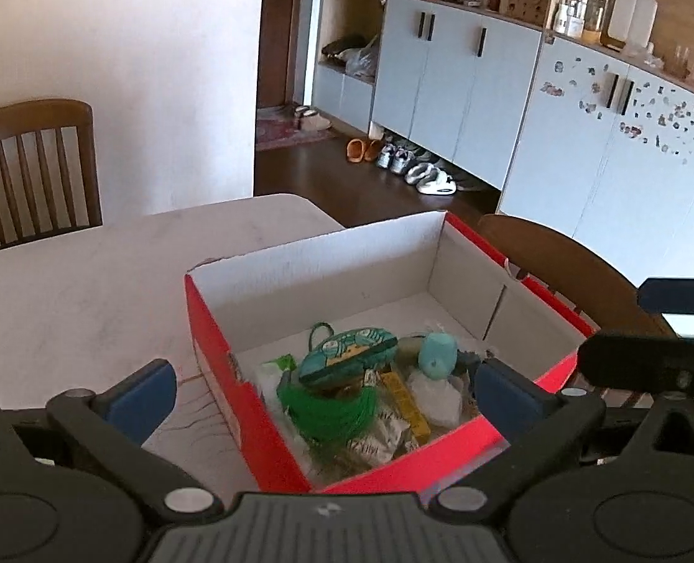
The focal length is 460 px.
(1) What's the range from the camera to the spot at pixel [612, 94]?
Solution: 154.4 centimetres
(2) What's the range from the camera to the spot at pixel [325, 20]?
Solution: 280.6 centimetres
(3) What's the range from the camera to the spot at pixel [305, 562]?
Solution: 4.9 centimetres
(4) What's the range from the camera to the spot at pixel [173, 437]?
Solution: 36.1 centimetres
